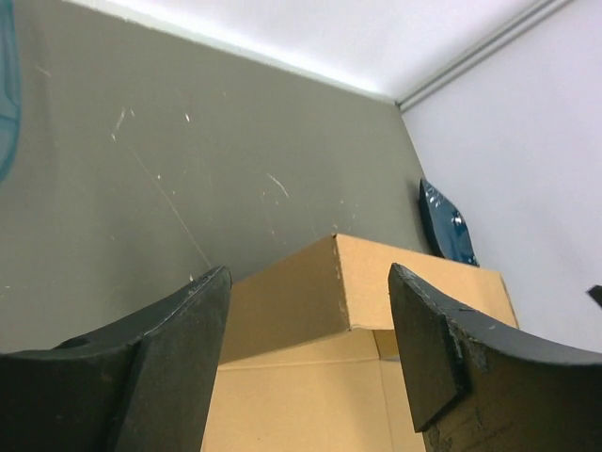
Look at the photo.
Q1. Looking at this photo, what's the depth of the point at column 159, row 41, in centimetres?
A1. Maybe 42.8 centimetres.

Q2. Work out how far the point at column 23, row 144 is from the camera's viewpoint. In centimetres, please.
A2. The camera is 29.4 centimetres from the point at column 23, row 144.

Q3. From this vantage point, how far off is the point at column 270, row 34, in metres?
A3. Approximately 0.537 metres.

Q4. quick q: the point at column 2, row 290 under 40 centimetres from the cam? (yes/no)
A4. yes

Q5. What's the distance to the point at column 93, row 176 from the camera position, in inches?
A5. 12.7 inches or so.

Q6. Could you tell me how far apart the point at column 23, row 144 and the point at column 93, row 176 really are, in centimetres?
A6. Close to 5.4 centimetres.

